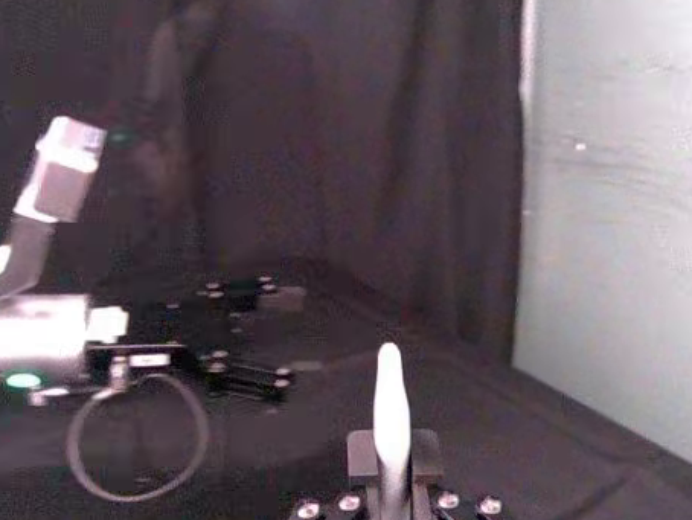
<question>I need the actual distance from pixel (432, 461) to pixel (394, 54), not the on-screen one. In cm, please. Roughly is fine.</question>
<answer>79</answer>
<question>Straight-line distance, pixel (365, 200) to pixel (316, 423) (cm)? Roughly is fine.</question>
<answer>47</answer>
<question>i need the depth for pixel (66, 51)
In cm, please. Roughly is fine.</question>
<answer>72</answer>
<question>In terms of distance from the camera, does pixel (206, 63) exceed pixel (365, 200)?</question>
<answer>No.</answer>
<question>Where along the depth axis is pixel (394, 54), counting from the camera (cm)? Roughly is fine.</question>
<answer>85</answer>
